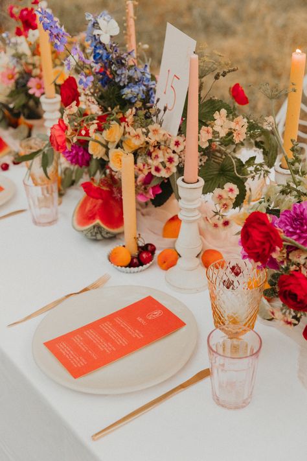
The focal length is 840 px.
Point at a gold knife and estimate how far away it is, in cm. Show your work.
Location: (151, 403)
Endpoints: (92, 438), (208, 371)
Apparent span = sqrt((208 - 92)^2 + (438 - 371)^2) = 134 px
Real span ≈ 20.5 cm
Depth = focal length * real span / apparent span = 840 * 20.5 / 134 = 128.5 cm
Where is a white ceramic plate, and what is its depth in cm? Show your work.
Location: (128, 366)
Endpoints: (34, 340), (194, 345)
Apparent span = sqrt((194 - 34)^2 + (345 - 340)^2) = 160 px
Real span ≈ 26.3 cm
Depth = focal length * real span / apparent span = 840 * 26.3 / 160 = 138.1 cm
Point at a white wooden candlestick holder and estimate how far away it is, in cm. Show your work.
Location: (188, 241)
Endpoints: (186, 292), (191, 184)
Apparent span = sqrt((191 - 186)^2 + (292 - 184)^2) = 108 px
Real span ≈ 19.8 cm
Depth = focal length * real span / apparent span = 840 * 19.8 / 108 = 154.0 cm
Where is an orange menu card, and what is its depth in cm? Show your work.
Location: (114, 336)
Endpoints: (57, 358), (172, 313)
Apparent span = sqrt((172 - 57)^2 + (358 - 313)^2) = 123 px
Real span ≈ 20.7 cm
Depth = focal length * real span / apparent span = 840 * 20.7 / 123 = 141.4 cm
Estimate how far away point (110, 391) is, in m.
1.286
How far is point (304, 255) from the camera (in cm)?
123.9
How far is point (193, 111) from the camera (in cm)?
141.2
